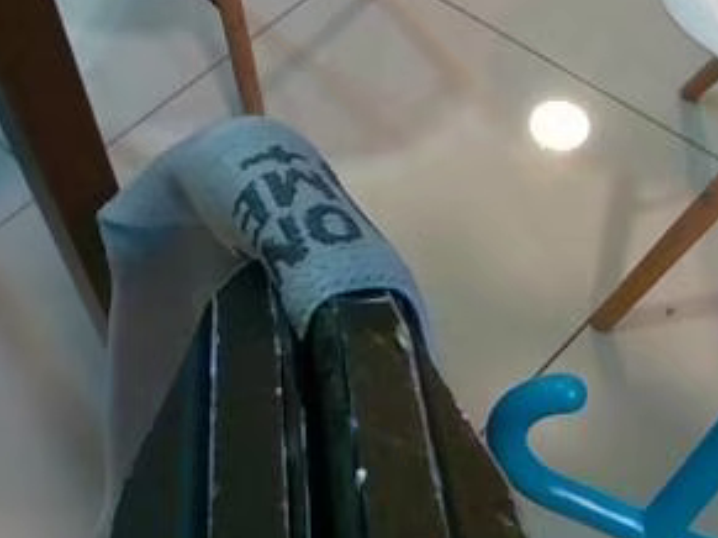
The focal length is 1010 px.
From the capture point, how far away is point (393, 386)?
0.271 ft

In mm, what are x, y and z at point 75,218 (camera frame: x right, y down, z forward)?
(-165, -29, 573)

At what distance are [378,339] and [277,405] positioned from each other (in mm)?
11

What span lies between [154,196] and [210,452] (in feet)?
0.195

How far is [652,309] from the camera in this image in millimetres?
1072

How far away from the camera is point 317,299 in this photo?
9.1 centimetres

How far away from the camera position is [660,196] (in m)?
1.135

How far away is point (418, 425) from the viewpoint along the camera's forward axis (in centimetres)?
8.0

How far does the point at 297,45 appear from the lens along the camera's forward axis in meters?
1.251

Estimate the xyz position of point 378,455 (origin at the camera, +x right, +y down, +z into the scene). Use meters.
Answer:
(0.001, 0.014, 0.077)

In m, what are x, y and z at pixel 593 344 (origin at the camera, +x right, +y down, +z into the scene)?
(0.233, 0.073, 1.052)

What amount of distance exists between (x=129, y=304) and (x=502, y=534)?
0.085m

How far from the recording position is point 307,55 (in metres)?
1.244

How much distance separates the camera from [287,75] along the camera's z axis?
1228mm

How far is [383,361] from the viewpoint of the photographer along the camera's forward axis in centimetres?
8.4
